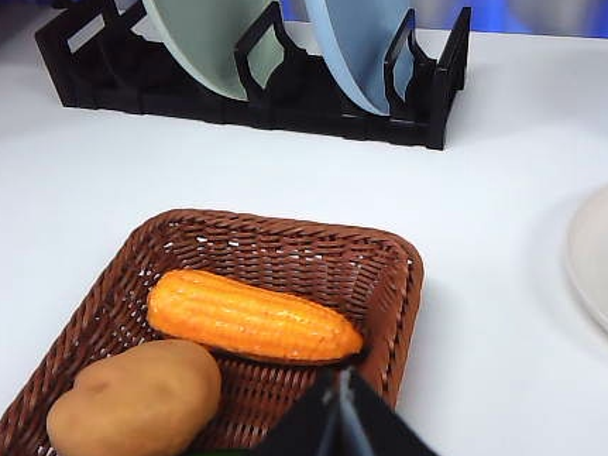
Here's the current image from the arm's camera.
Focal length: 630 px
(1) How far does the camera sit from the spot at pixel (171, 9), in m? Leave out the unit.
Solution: 0.576
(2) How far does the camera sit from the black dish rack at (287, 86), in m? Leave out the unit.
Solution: 0.644
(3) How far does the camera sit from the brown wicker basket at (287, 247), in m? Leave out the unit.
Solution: 0.421
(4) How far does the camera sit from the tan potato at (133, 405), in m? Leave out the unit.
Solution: 0.316
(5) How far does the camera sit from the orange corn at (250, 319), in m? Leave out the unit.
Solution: 0.373
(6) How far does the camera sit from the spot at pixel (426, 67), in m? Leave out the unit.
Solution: 0.631
